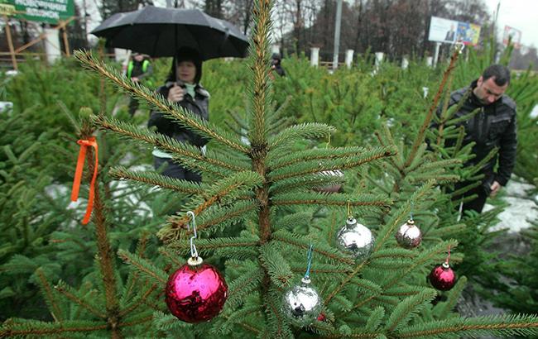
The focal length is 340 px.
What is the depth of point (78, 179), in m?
1.084
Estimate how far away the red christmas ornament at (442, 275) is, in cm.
176.0
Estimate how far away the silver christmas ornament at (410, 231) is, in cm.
166.0
